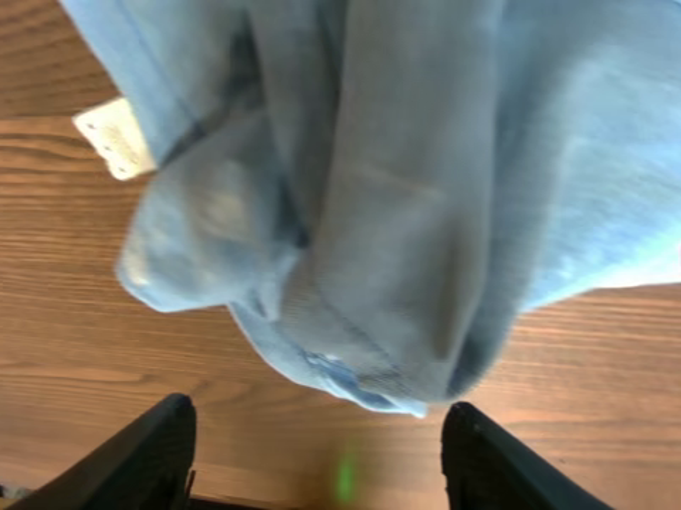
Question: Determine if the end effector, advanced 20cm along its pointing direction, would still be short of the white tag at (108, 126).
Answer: no

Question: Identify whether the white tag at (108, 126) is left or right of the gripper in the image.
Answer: left

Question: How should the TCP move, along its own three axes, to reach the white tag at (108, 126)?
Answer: left 7.2cm, then up 4.3cm, then forward 8.9cm

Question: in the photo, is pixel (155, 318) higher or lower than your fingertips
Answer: higher

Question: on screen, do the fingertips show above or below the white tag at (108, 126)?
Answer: below

